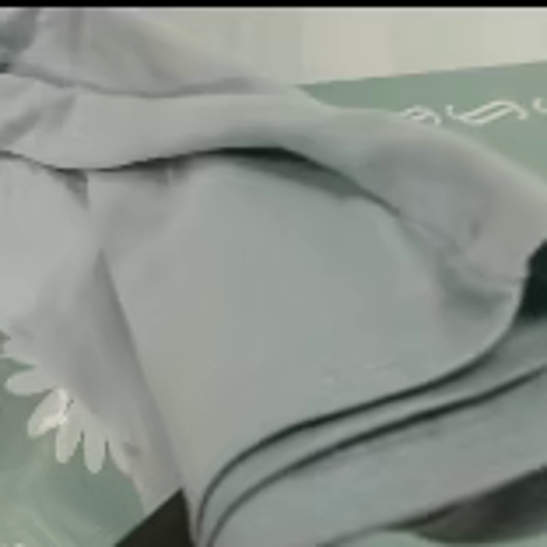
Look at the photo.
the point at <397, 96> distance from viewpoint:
15.3 inches
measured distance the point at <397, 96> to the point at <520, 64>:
2.1 inches
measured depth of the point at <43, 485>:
17.1 inches
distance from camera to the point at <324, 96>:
15.7 inches
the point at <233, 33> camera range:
16.0 inches
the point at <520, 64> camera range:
14.7 inches
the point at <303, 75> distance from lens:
15.8 inches
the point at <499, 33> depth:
14.7 inches
